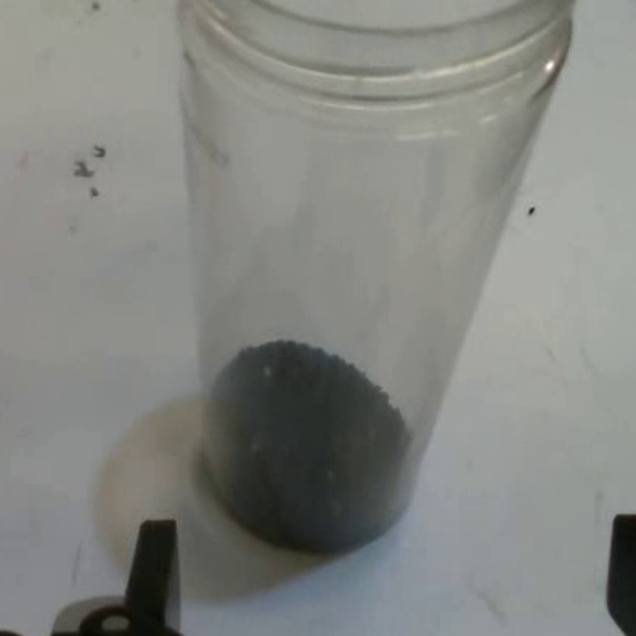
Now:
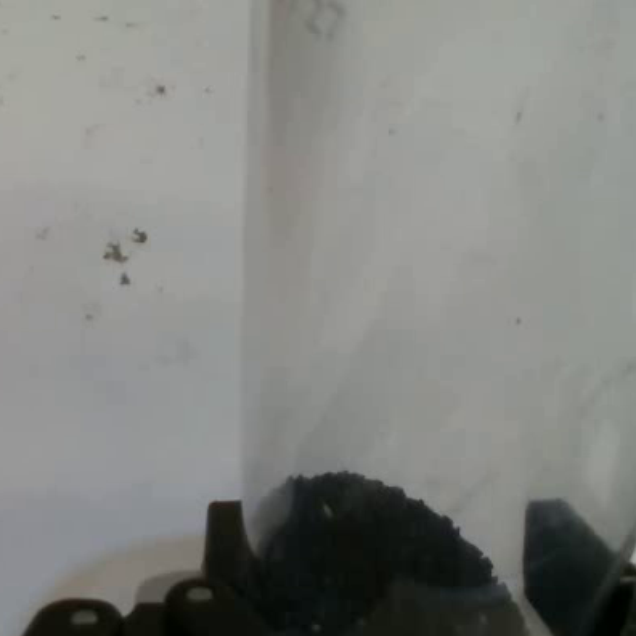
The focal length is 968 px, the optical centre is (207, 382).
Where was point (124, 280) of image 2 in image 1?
[93, 193]
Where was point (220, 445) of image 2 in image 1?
[186, 317]
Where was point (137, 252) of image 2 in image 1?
[100, 166]
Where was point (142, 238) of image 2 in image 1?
[102, 153]
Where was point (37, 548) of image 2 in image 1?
[67, 412]
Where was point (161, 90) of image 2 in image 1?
[96, 7]
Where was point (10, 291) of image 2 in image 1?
[7, 217]
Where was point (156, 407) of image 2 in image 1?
[134, 294]
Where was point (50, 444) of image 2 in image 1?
[62, 335]
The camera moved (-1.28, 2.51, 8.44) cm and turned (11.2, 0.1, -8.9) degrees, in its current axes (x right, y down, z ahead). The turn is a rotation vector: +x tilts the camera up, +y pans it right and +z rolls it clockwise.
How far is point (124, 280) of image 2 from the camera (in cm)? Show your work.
Same point in image 1: (93, 193)
Lens distortion: small
With the camera's turn undone = (93, 193) rotated by (-11.2, -0.1, 8.9) degrees = (109, 369)
Parallax in y = 369 - 280 = 89 px
Pixels from centre = 369 - 382 = -13 px
Depth = (focal length * move down - pixels from centre * move ahead) / parallax = (968 * 2.51 - (-13) * 8.44) / 89 = (2429.68 - (-109.72)) / 89 = 2539.4 / 89 = 28.5 cm
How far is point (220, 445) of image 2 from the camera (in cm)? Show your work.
Same point in image 1: (186, 317)
Lens distortion: small
With the camera's turn undone = (186, 317) rotated by (-11.2, -0.1, 8.9) degrees = (180, 504)
Parallax in y = 504 - 445 = 59 px
Pixels from centre = 504 - 382 = 122 px
Depth = (focal length * move down - pixels from centre * move ahead) / parallax = (968 * 2.51 - 122 * 8.44) / 59 = (2429.68 - 1029.68) / 59 = 1400 / 59 = 23.7 cm
